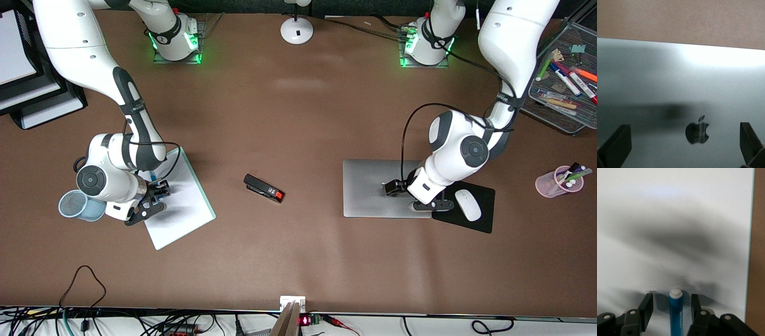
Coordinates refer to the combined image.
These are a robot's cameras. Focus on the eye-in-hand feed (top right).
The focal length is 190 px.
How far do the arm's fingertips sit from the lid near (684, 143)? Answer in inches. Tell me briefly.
From the fingertips, the distance to the lid near (684, 143) comes to 3.3 inches.
